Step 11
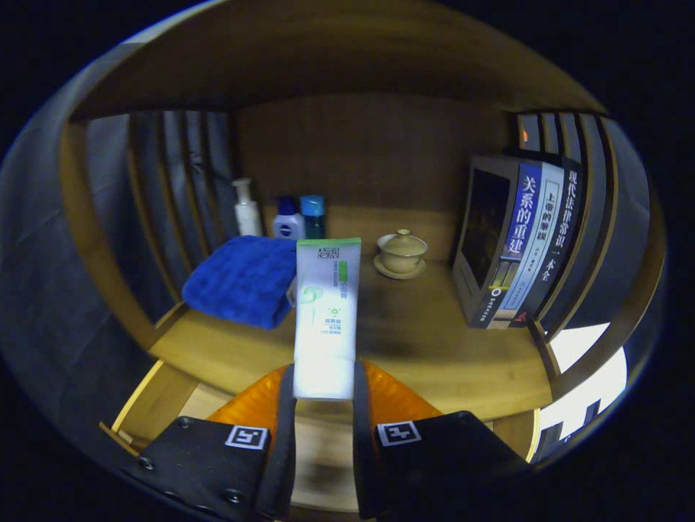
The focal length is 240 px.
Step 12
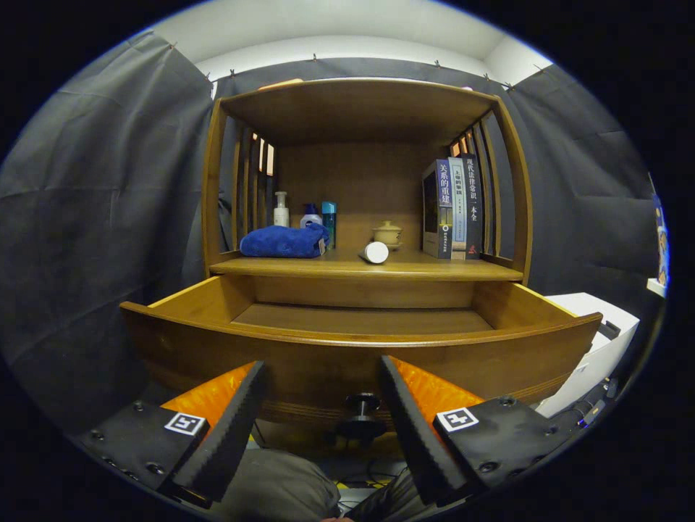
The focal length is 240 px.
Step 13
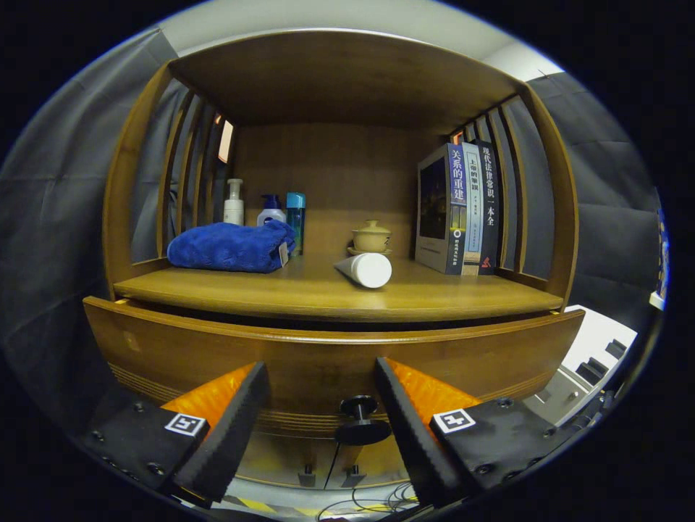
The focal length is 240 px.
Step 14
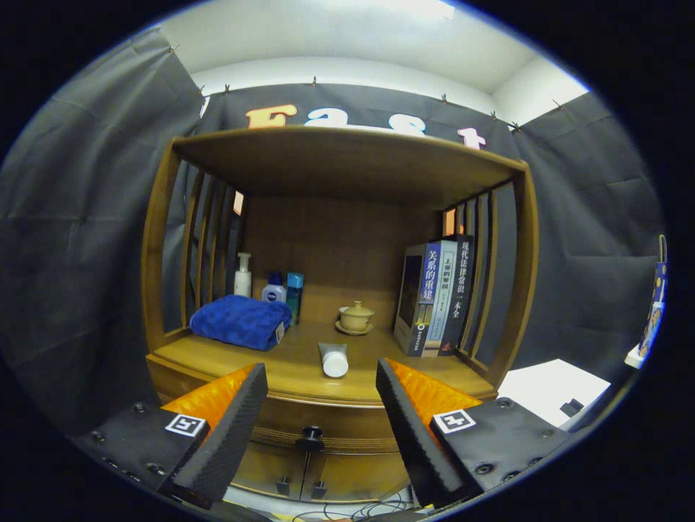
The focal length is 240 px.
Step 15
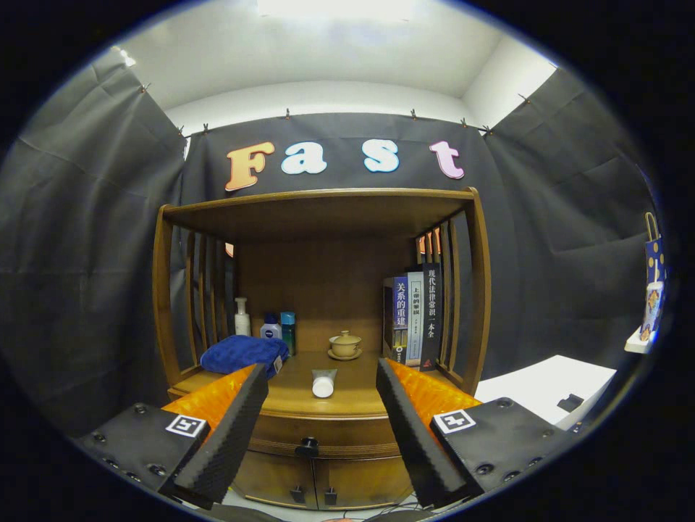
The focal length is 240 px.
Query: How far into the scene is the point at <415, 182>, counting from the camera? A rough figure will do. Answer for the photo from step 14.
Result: I'd estimate 17 inches.
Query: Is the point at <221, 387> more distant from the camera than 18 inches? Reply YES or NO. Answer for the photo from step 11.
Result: NO.
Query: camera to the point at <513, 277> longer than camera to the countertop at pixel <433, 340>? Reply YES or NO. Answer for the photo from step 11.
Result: NO.
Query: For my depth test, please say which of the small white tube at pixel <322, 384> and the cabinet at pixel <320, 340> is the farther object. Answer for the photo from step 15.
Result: The farther one is the cabinet.
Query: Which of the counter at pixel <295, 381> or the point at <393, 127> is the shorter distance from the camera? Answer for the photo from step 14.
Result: It looks like the counter at pixel <295, 381> is nearer.
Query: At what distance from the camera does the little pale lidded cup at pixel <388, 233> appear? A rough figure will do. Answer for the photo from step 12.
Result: The depth is 24 inches.
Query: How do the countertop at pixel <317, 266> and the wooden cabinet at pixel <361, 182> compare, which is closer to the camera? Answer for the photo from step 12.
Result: The countertop is closer to the camera.
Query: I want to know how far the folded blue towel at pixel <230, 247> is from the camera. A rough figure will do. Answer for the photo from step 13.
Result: The depth is 11 inches.
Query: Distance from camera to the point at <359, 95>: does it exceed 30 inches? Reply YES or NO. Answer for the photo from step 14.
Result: YES.
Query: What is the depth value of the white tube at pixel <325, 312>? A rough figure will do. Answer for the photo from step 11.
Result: I'd estimate 5 inches.
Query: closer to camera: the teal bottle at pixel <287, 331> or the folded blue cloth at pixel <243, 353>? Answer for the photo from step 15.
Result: The folded blue cloth, by the look of it.
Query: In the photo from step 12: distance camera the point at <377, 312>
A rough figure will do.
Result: It's roughly 20 inches from the lens.
